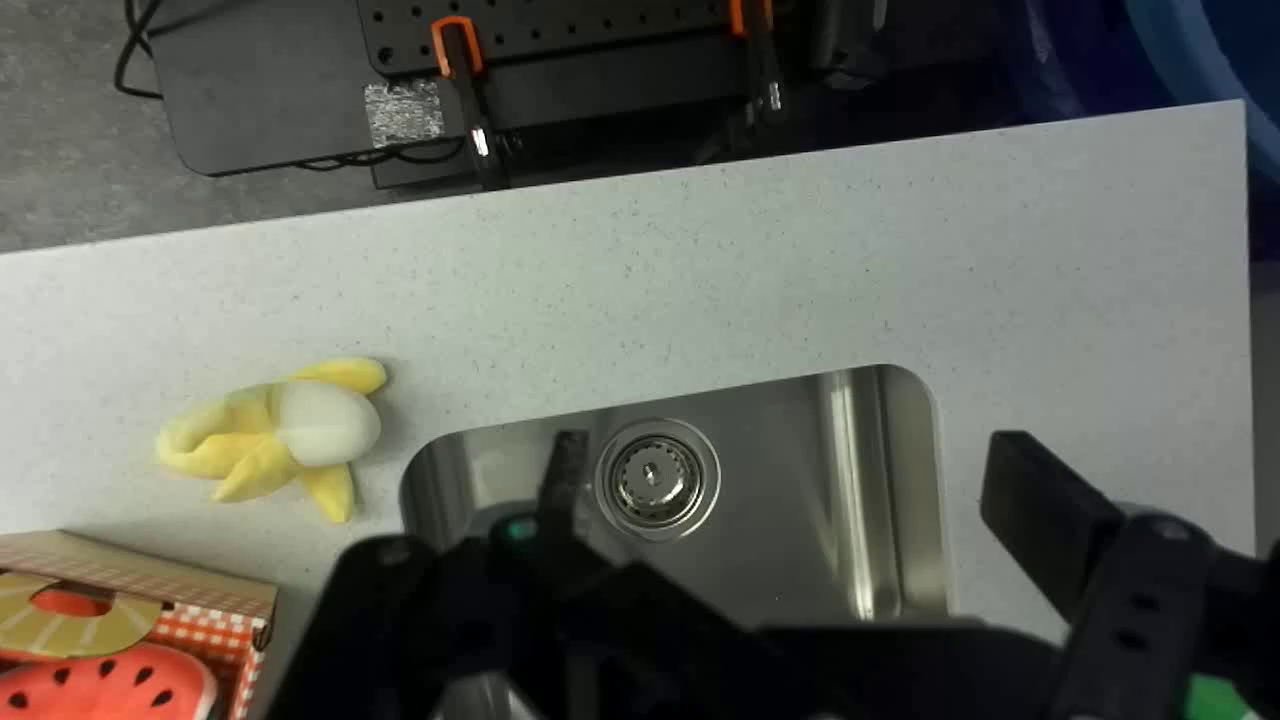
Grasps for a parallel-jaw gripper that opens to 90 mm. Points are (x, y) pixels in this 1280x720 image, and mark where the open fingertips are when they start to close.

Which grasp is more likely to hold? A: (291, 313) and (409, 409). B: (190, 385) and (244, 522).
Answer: B

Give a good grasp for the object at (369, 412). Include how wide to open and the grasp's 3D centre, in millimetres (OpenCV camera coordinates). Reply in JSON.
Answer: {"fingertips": [[230, 376], [353, 471]], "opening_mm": 90, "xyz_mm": [-211, 37, 441]}

